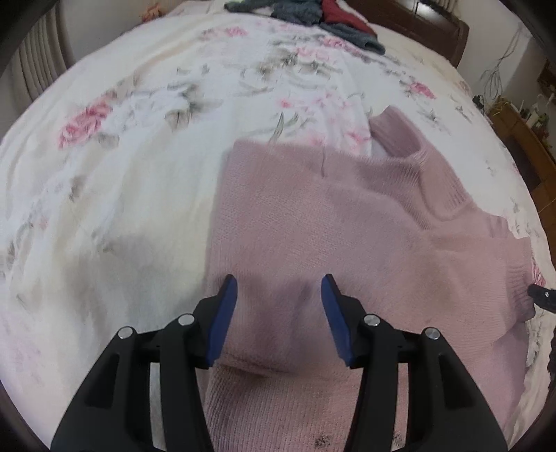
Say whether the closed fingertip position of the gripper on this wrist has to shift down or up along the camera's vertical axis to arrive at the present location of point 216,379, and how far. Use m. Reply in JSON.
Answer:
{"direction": "down", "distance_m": 0.053}

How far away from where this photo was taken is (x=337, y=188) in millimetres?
163

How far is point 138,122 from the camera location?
0.178 m

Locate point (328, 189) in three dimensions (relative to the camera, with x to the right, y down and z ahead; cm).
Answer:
(3.8, -3.1, 16.1)

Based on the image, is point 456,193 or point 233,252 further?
point 456,193

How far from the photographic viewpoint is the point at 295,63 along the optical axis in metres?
0.302

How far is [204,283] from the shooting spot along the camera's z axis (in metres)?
0.124

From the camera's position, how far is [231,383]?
0.101m

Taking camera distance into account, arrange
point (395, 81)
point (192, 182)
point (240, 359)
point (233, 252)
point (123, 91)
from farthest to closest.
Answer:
point (395, 81)
point (123, 91)
point (192, 182)
point (233, 252)
point (240, 359)

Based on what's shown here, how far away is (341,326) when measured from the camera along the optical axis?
0.081m

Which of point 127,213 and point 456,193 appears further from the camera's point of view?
point 456,193

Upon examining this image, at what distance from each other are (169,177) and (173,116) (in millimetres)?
91

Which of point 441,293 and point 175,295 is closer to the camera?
point 175,295

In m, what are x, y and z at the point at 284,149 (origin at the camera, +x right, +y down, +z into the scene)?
(0.004, -0.069, 0.176)

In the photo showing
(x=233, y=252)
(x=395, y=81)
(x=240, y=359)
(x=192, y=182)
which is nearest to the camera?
(x=240, y=359)

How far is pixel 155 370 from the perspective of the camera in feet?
0.304

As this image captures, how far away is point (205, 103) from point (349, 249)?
8.63 inches

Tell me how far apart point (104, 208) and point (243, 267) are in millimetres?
118

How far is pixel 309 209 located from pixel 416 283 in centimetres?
10.4

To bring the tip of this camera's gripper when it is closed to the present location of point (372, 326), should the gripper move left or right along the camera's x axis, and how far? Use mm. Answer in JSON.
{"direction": "right", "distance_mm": 37}

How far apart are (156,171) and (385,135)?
257 mm

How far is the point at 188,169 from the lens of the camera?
0.158 meters

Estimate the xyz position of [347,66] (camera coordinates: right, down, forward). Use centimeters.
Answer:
(14.6, -35.0, 34.2)

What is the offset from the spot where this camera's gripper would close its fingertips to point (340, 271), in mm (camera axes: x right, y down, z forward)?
(41, -8, 5)

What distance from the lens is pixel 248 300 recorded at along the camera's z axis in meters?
0.123

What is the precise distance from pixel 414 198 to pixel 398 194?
0.021 meters

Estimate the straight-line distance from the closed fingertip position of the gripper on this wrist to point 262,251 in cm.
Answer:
2.4
